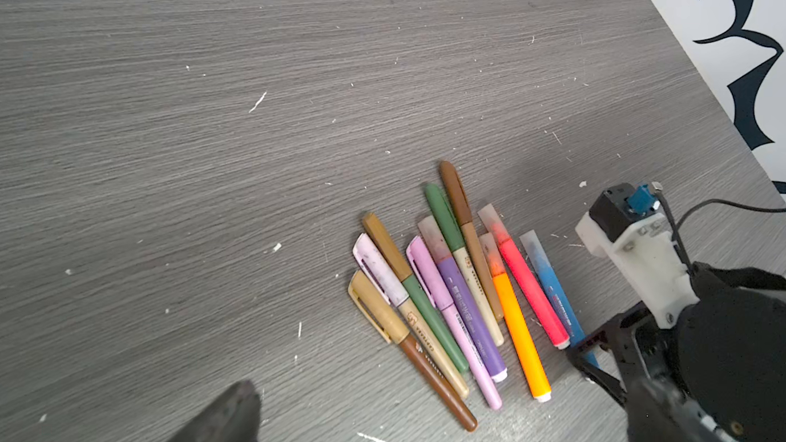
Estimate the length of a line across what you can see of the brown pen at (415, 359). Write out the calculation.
Real size ≈ 13.3 cm
Edge pixels: (352, 279), (471, 431)
Size in pixels = √((471 − 352)² + (431 − 279)²) = 193 px
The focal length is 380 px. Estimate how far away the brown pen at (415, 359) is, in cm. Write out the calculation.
Distance from the camera = focal length × real size ÷ size in pixels = 380 × 13.3 ÷ 193 = 26.2 cm
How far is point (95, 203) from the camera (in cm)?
24.6
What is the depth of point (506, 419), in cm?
29.7
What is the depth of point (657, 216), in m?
0.26
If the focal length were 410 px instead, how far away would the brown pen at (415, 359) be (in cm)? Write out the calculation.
Distance from the camera = focal length × real size ÷ size in pixels = 410 × 13.3 ÷ 193 = 28.3 cm
